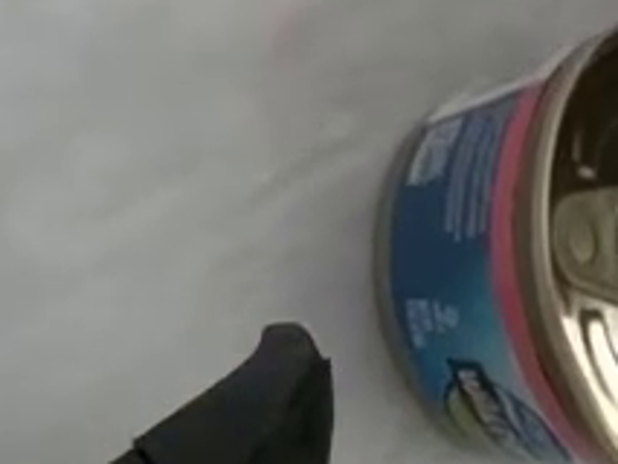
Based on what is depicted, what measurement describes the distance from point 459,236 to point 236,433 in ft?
0.264

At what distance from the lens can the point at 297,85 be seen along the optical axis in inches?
6.69

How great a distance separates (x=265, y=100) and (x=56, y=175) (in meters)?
0.040

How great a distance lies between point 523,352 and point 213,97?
6.6cm

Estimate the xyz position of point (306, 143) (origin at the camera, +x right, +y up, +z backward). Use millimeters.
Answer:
(0, 16, -170)

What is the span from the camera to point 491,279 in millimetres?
143

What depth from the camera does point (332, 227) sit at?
0.171 meters

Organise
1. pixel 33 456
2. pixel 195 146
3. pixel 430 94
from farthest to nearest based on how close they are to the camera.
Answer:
1. pixel 430 94
2. pixel 195 146
3. pixel 33 456

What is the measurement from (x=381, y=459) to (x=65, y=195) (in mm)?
73

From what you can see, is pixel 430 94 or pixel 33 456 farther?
pixel 430 94

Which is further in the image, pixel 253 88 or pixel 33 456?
pixel 253 88

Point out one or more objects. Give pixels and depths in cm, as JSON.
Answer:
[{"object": "can", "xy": [602, 259], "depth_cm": 14.9}]

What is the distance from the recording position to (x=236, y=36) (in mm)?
164

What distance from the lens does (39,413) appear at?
137 mm

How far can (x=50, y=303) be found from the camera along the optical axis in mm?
140

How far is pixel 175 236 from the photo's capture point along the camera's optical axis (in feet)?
0.500

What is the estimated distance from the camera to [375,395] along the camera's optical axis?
17.2 cm

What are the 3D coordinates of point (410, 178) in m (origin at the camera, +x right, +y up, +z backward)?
(0.019, 0.010, -0.172)
